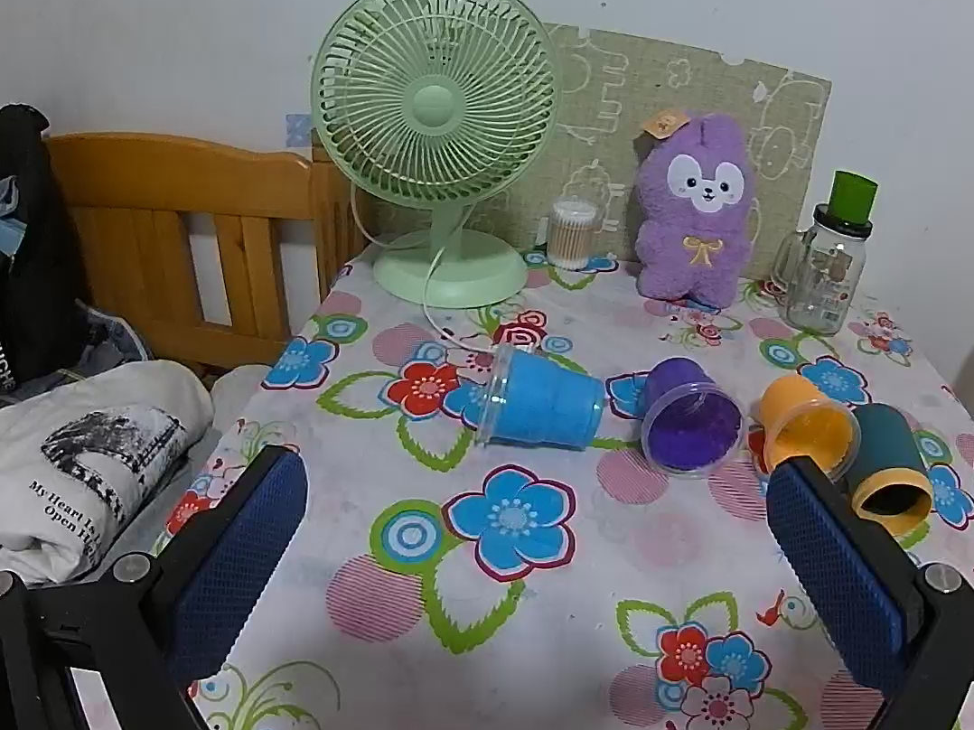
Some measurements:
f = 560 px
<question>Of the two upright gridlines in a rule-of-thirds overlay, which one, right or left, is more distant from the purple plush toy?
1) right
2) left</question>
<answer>2) left</answer>
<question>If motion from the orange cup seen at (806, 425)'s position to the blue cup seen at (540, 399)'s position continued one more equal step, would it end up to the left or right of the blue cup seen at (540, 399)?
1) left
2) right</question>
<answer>1) left</answer>
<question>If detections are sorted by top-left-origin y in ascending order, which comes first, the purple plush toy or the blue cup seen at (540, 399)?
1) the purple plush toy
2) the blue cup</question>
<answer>1) the purple plush toy</answer>
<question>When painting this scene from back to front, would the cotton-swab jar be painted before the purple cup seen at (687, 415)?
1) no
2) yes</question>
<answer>2) yes</answer>
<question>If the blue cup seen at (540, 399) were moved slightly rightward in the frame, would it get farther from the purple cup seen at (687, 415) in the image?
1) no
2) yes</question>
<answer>1) no</answer>
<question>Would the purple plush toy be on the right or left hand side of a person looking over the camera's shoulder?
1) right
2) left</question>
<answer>1) right</answer>
